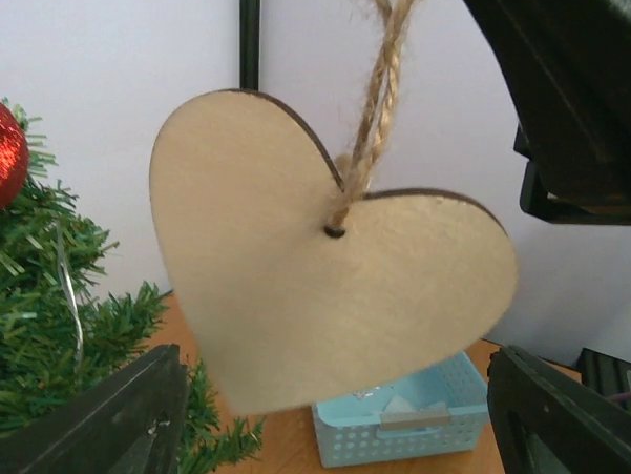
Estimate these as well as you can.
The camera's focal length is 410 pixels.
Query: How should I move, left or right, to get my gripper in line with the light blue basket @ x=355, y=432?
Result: right
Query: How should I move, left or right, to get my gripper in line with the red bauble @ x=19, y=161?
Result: left
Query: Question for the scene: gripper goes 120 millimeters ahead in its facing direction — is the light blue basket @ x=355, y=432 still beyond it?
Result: yes
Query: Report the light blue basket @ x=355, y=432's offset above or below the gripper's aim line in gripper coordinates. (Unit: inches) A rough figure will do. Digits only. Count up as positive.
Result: -12
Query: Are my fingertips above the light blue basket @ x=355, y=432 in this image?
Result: yes
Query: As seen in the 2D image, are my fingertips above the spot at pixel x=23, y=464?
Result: yes
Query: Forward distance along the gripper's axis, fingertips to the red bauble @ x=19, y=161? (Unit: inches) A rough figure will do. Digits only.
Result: 2
